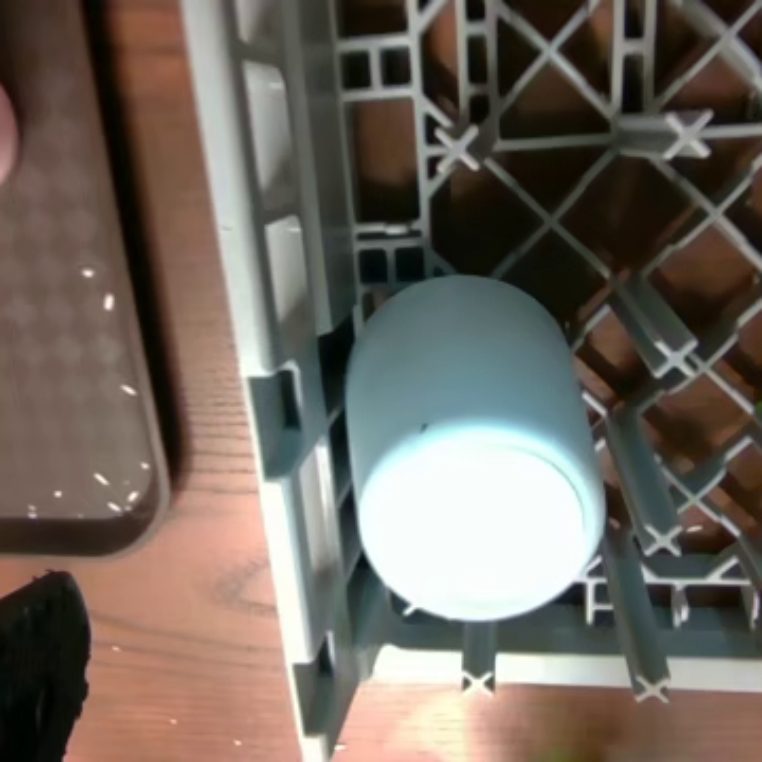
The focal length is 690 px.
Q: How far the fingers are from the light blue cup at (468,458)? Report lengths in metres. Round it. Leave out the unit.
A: 0.06
